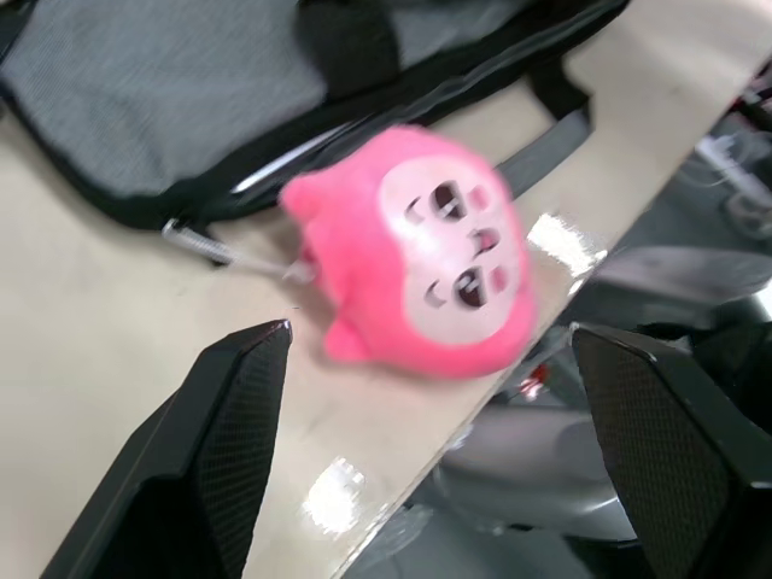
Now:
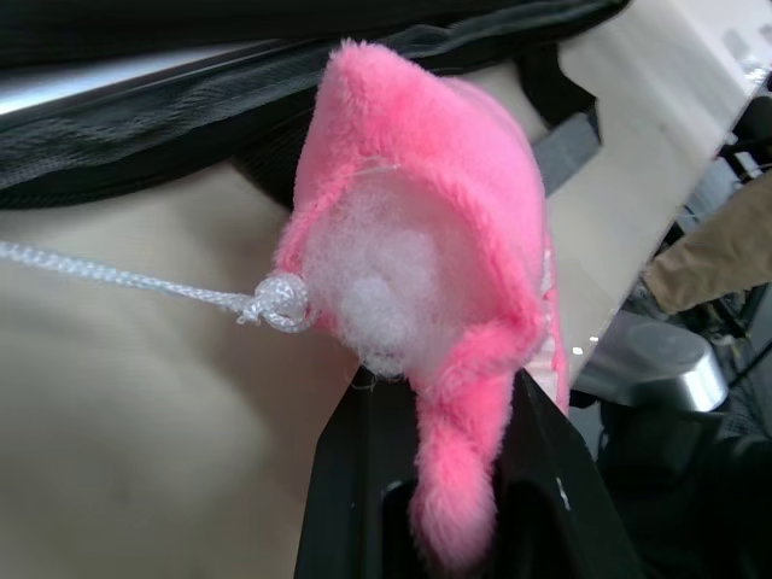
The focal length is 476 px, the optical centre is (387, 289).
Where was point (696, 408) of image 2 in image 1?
[769, 318]
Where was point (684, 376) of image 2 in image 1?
[756, 295]
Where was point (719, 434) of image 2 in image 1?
out of view
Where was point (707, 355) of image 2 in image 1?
out of view
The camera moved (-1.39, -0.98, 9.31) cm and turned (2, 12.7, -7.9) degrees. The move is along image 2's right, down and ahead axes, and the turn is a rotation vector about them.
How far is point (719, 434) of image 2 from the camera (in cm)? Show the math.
In image 1: out of view, so can't triangulate
Depth by eye ≈ 29.3 cm
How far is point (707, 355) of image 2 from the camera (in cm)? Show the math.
In image 1: out of view, so can't triangulate
Depth by eye ≈ 37.2 cm
